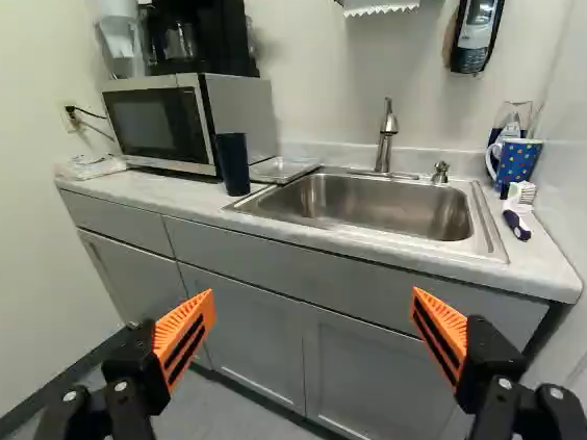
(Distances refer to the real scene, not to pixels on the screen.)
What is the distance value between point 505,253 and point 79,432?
20.73 inches

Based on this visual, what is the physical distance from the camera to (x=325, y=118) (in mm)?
986

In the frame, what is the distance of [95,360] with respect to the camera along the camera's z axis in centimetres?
108.1

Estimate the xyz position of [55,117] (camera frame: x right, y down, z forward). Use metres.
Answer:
(-0.825, -0.355, 0.923)

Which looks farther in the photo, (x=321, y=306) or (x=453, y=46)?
(x=453, y=46)

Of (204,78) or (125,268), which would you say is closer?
(204,78)

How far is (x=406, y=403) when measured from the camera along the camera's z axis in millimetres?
510

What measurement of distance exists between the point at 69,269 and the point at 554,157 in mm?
1570

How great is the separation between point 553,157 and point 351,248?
49.1cm

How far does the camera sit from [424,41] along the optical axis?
0.757m

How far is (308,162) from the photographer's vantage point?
3.346 ft

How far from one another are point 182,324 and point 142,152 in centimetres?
96.5

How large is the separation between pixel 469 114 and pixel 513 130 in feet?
0.491

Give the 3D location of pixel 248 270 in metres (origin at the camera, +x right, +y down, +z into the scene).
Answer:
(-0.112, 0.130, 0.615)

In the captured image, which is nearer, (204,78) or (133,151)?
(204,78)

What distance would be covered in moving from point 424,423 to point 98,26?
4.742 ft

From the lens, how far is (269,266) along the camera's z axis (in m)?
0.577

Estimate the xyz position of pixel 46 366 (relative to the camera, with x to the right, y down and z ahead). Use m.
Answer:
(-0.985, 0.584, 0.963)

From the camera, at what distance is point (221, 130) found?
0.789 metres

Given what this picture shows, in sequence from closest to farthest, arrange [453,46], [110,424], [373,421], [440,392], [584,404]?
[110,424]
[584,404]
[440,392]
[373,421]
[453,46]

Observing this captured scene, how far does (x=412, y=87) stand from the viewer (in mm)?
813

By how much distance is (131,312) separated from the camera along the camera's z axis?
3.495ft

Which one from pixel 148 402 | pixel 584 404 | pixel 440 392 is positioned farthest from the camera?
pixel 440 392
